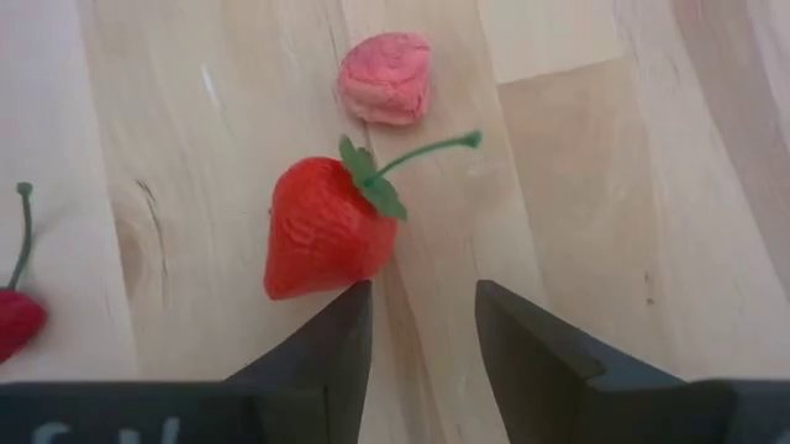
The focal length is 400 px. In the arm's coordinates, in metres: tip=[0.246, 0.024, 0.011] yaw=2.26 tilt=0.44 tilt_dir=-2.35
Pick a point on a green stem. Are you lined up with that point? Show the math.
Green stem: pixel (426, 151)
Where the gripper would land: (428, 285)
Error right in the image ≈ -0.001 m
Error up in the image ≈ 0.045 m
Image right, in the arm's axes = (cos(yaw), sin(yaw)) = (cos(2.26), sin(2.26)) = (-0.636, 0.772)
Image up, in the arm's axes = (-sin(yaw), cos(yaw)) = (-0.772, -0.636)
Move = error right × image right + error up × image up = -0.001 × (-0.636, 0.772) + 0.045 × (-0.772, -0.636) = (-0.034, -0.029) m
Target = tip + move = (0.246, 0.024) + (-0.034, -0.029) = (0.212, -0.005) m
Distance to move = √((-0.034)² + (-0.029)²) = 0.045 m
Lined up (within 0.02 m)? 0.045 ≥ 0.02, so no
